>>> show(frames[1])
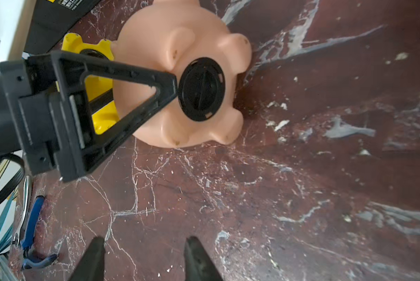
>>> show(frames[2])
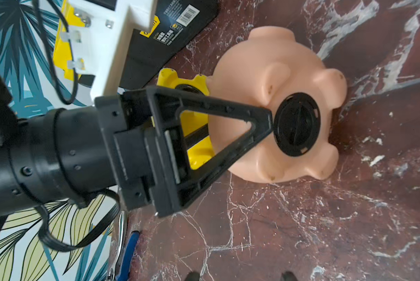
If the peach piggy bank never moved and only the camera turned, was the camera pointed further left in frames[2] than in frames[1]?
yes

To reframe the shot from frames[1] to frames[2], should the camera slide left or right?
left

